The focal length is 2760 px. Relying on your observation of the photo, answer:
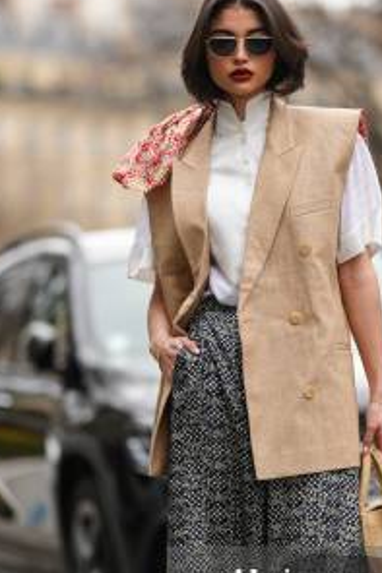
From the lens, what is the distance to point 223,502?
5.80m

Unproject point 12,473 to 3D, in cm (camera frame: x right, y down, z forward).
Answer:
(-74, 78, 1147)

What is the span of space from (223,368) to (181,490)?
276 mm

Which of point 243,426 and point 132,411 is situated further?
point 132,411

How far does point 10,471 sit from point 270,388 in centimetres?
587

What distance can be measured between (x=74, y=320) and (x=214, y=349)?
5282mm

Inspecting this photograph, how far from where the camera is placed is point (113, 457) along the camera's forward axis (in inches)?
395

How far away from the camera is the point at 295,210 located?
5720 mm

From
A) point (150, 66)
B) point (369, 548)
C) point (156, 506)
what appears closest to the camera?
point (369, 548)

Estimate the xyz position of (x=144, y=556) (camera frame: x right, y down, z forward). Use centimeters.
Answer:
(-17, 98, 993)

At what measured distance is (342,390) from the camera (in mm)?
5732

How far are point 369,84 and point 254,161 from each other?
40.2 m

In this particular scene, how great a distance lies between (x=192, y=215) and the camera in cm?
579

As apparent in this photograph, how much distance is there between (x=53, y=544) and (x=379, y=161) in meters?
35.6

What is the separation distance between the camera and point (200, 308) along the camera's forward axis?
5.83 metres

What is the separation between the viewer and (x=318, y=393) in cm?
571

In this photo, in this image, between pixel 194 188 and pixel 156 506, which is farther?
pixel 156 506

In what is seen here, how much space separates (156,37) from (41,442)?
3275 cm

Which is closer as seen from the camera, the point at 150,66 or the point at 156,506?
the point at 156,506

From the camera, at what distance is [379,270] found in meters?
11.3

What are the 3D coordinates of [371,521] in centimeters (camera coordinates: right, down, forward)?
(37, 49, 568)

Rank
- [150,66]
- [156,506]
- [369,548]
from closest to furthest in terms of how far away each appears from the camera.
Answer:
[369,548] → [156,506] → [150,66]

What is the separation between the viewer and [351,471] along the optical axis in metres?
5.77
